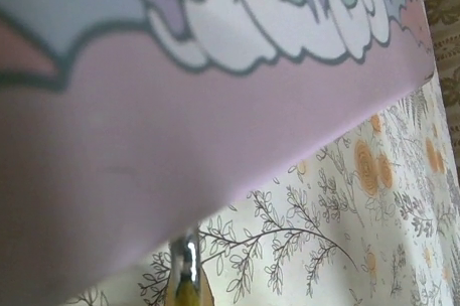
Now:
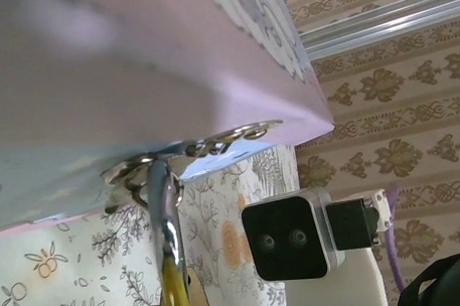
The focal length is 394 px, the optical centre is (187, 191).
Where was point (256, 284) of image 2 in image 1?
[398, 212]
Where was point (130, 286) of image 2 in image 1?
[258, 206]
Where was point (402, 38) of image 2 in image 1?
out of view
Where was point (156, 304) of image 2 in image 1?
[288, 227]
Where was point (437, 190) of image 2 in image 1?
out of view
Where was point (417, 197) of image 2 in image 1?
out of view
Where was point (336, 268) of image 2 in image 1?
out of view
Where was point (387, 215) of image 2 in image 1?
out of view
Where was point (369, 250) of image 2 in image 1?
out of view
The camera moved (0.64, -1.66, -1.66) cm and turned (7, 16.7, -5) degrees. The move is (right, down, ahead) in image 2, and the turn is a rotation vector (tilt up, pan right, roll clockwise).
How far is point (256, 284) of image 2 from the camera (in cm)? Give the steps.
In image 1: (398, 212)
Lens distortion: small
With the camera's turn undone = (398, 212) rotated by (-7, -16.7, 5) degrees = (265, 269)
Parallax in y = 269 - 284 = -15 px
Pixels from centre = 269 - 191 = 78 px
Depth = (focal length · move down - pixels from centre · move ahead) / parallax = (394 · (-1.66) - 78 · (-1.66)) / (-15) = (-654.04 - (-129.48)) / (-15) = -524.56 / (-15) = 35.0 cm
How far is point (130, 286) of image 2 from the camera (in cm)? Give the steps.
In image 1: (258, 206)
Lens distortion: small
With the camera's turn undone = (258, 206) rotated by (-7, -16.7, 5) degrees = (139, 256)
Parallax in y = 256 - 286 = -30 px
Pixels from centre = 256 - 191 = 65 px
Depth = (focal length · move down - pixels from centre · move ahead) / parallax = (394 · (-1.66) - 65 · (-1.66)) / (-30) = (-654.04 - (-107.9)) / (-30) = -546.14 / (-30) = 18.2 cm
